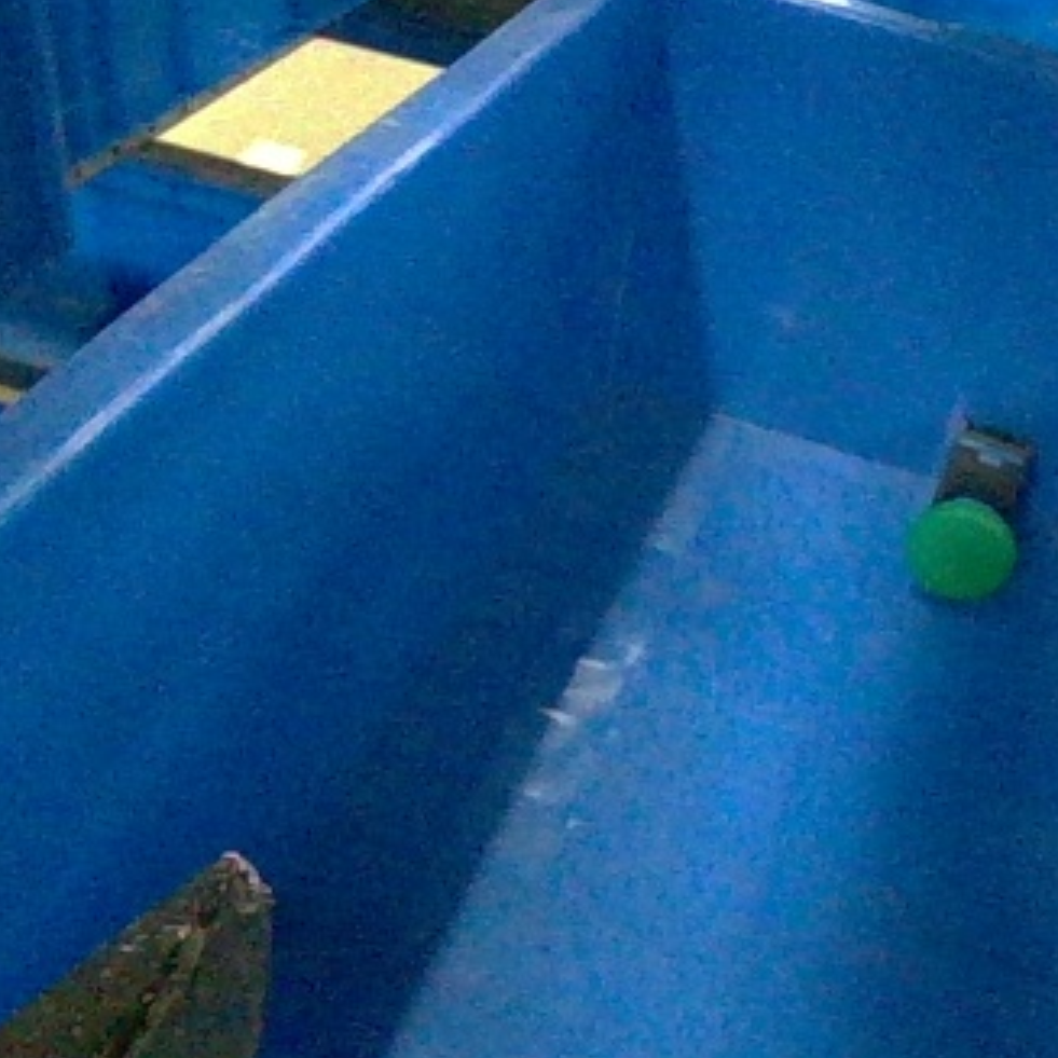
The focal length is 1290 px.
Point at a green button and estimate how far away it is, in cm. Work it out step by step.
Position in the image: (962, 541)
Edge pixels: (907, 550), (1017, 550)
Size in the image = 1017 - 907 = 110 px
Actual size ≈ 3.8 cm
Distance = focal length × actual size / size in the image = 1290 × 3.8 / 110 = 44.6 cm
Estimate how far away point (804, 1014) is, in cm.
34.5
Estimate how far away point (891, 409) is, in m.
0.511
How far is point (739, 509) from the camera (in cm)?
49.1
